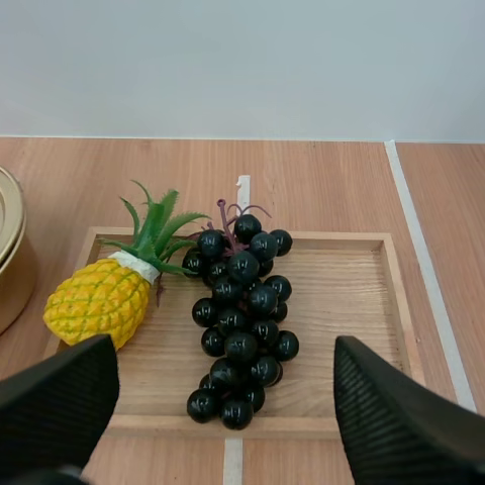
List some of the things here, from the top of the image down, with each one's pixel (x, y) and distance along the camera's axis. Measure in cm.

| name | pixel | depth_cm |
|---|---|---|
| wooden tray | [343, 283] | 32.6 |
| yellow toy pineapple | [110, 295] | 25.4 |
| black grape bunch | [241, 317] | 25.7 |

